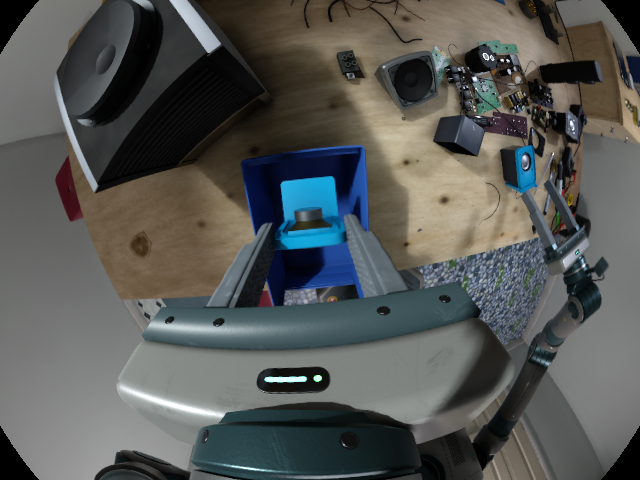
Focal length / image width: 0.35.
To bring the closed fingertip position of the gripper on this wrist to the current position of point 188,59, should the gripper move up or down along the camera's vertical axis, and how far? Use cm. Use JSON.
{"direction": "up", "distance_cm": 12.5}

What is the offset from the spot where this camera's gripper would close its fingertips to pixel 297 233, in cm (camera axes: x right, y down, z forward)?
(-1.0, 0.3, -1.7)

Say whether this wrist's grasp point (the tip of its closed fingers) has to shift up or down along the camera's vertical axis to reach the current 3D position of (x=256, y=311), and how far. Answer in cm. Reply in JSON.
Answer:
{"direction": "down", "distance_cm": 3.5}

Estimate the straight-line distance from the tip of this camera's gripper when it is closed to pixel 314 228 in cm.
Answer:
1.2

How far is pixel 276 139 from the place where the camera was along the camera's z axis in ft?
1.142

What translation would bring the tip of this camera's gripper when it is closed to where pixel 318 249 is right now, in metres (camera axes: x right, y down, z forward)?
(0.007, 0.027, 0.223)

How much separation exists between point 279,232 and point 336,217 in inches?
2.96

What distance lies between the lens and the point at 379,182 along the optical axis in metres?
0.385

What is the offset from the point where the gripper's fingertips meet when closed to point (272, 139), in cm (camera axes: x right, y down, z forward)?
(-7.1, -16.2, 14.0)

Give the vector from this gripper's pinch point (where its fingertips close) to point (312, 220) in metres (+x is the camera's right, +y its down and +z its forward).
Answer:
(0.003, -0.009, -0.005)

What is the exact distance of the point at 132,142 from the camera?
138 mm

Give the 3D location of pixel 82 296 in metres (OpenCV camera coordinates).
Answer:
(-1.601, 0.381, 0.847)

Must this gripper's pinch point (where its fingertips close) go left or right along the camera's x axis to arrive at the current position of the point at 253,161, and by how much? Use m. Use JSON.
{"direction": "left", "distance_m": 0.072}

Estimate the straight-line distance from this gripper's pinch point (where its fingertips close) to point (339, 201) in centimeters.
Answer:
20.0

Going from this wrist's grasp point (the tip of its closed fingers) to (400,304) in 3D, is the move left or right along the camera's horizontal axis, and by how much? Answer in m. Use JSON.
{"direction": "right", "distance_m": 0.038}

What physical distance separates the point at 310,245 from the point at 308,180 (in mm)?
100

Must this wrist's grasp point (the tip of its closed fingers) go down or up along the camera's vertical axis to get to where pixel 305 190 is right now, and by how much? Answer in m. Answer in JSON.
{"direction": "up", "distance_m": 0.049}

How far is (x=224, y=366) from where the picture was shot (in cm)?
5.3

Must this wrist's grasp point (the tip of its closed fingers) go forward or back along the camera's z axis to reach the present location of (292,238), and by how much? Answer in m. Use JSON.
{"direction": "back", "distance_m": 0.024}

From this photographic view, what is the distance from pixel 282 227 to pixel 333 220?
0.176 feet
